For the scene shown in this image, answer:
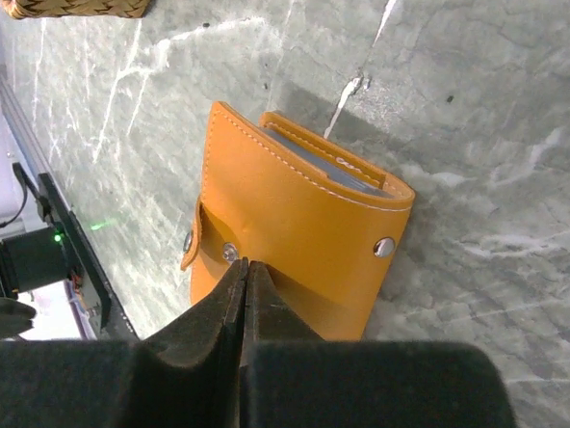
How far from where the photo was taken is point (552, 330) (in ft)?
0.34

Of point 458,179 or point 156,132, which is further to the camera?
point 156,132

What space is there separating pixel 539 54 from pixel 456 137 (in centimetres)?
2.5

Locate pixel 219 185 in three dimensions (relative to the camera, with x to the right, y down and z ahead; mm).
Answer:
(-24, -10, 153)

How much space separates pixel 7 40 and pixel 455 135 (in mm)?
566

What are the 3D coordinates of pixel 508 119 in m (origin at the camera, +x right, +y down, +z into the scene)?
(0.052, -0.022, 0.100)

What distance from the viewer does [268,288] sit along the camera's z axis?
0.11 metres

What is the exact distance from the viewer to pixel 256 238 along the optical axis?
143 mm

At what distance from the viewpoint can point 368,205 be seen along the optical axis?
0.11 meters

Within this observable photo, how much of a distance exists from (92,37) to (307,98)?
0.21m

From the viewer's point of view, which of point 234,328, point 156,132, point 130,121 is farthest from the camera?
point 130,121

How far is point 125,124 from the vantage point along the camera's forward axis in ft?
0.89

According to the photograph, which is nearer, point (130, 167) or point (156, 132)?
point (156, 132)

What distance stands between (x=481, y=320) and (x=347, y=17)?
0.313ft

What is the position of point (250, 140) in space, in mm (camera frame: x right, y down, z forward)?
(-11, -23, 133)

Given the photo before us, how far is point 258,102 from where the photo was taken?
16.5 centimetres

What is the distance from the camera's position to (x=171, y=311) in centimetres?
29.4

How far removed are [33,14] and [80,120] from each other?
176mm

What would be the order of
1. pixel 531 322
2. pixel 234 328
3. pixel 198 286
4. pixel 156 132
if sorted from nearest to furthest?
pixel 234 328 → pixel 531 322 → pixel 198 286 → pixel 156 132

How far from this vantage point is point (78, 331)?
559mm

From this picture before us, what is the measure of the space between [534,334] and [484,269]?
0.76 inches

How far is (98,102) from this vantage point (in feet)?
0.98

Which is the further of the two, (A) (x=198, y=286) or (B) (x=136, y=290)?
(B) (x=136, y=290)
